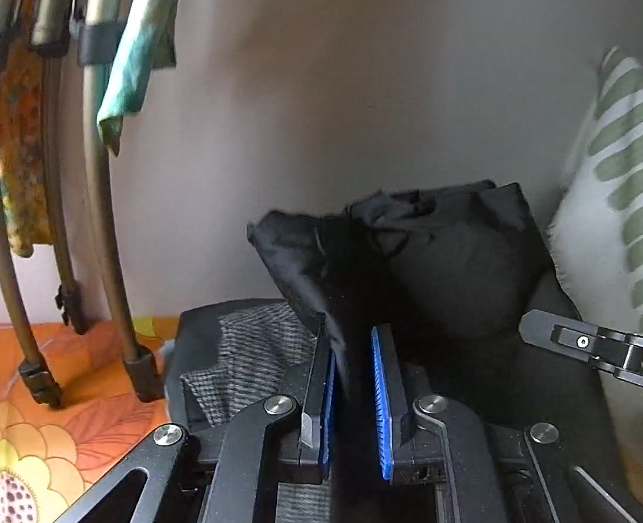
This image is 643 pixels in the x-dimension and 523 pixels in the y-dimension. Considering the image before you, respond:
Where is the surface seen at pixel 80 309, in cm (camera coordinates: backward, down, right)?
(-25.0, 4.2, -20.0)

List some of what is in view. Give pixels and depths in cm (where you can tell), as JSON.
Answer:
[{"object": "yellow patterned cloth", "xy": [23, 179]}, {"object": "black pants", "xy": [438, 256], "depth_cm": 15.3}, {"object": "grey checked garment", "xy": [251, 355], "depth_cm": 17.7}, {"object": "pale wall", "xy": [392, 27], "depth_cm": 21.7}, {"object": "teal cloth", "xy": [150, 20]}]

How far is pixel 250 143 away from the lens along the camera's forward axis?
0.24m

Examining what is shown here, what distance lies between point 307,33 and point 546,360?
0.23 m

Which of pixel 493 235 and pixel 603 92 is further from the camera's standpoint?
pixel 603 92

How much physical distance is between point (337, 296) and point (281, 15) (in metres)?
0.18

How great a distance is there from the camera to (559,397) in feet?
0.41

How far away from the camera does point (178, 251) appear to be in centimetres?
27.4

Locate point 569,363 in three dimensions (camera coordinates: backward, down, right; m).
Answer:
(-0.133, 0.049, 0.112)

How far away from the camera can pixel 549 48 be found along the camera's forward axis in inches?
10.58

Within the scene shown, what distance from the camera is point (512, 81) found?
288mm

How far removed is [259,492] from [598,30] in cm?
49.7

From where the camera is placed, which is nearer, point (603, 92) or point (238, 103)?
point (238, 103)

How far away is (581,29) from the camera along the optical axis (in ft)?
0.84

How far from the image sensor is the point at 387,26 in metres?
0.22

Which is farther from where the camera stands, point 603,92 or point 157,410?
point 603,92

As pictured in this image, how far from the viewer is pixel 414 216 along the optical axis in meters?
0.16

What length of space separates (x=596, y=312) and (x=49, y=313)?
0.56 meters
